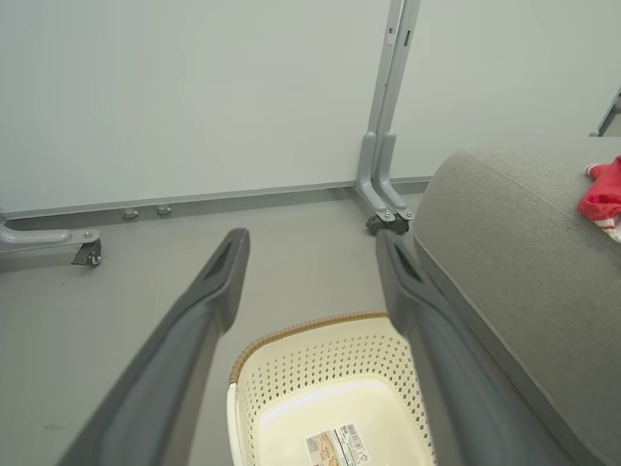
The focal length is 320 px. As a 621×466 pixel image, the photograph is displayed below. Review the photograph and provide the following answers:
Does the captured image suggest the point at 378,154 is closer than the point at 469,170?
No

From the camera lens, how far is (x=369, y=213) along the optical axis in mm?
975

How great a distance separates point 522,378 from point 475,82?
2.627ft

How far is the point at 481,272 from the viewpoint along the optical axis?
0.542 m

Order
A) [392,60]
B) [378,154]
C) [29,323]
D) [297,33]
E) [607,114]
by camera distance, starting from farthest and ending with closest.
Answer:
[607,114] → [378,154] → [392,60] → [297,33] → [29,323]

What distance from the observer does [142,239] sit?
800mm

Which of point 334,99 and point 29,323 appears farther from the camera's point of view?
point 334,99

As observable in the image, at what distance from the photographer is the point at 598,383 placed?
38.2 cm

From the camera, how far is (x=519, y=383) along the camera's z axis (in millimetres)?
505

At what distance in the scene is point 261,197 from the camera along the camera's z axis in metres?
1.005

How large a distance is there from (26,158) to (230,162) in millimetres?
448

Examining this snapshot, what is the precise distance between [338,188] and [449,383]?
102.5cm

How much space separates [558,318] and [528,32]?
0.864m

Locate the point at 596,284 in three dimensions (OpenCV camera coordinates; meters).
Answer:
(0.354, 0.064, 0.386)

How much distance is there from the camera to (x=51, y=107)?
2.022ft

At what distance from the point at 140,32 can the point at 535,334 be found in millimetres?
869

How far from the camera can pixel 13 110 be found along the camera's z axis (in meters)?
0.596

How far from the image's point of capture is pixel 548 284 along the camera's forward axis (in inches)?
17.14

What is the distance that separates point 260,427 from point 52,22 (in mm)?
797

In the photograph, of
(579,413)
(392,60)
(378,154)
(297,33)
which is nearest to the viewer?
(579,413)

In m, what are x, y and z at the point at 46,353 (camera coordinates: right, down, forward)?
(-0.474, 0.217, 0.545)

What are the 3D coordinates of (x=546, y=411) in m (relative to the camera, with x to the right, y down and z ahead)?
(0.348, 0.264, 0.464)
